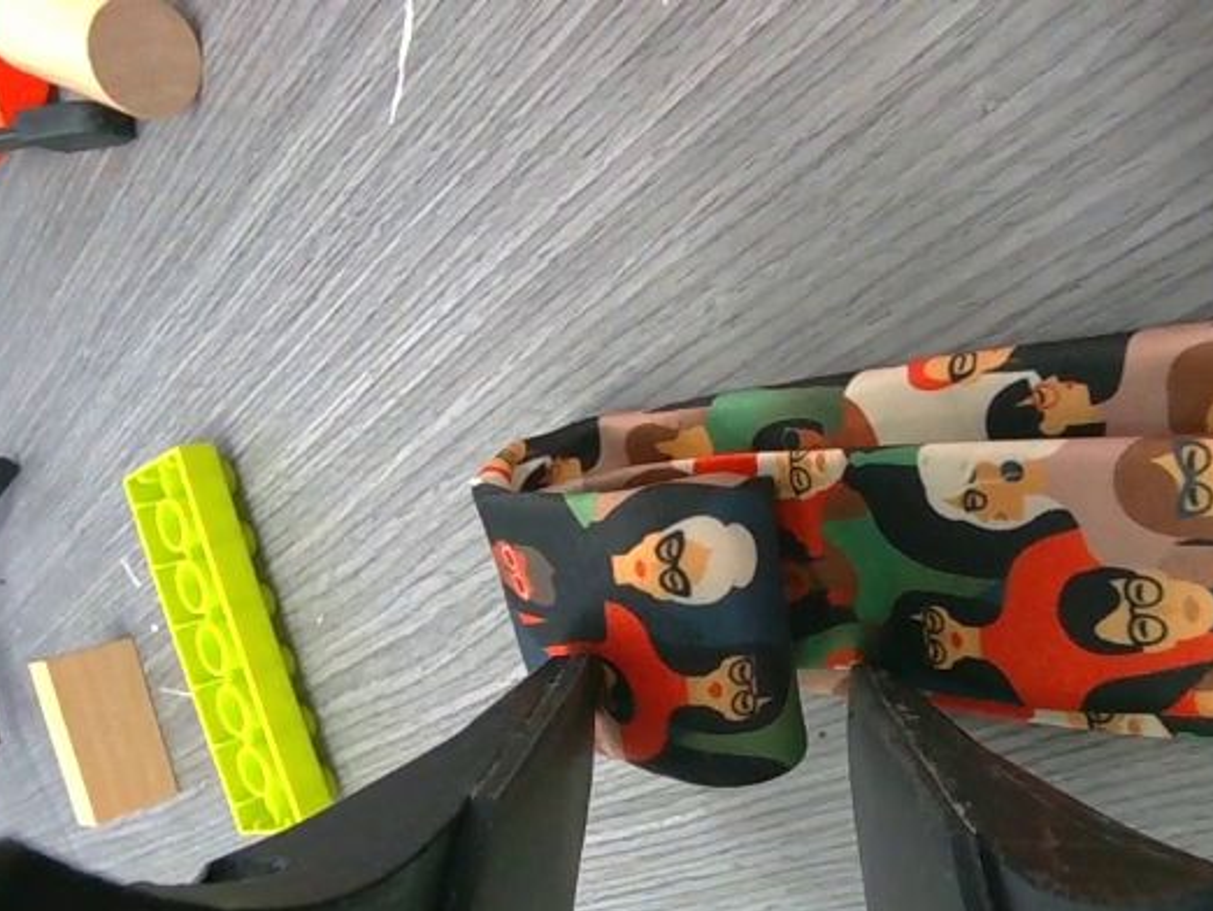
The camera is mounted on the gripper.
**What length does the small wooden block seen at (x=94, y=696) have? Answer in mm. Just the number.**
49

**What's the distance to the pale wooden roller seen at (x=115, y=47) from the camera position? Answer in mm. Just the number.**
204

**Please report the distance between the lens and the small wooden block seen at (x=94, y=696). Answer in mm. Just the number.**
291

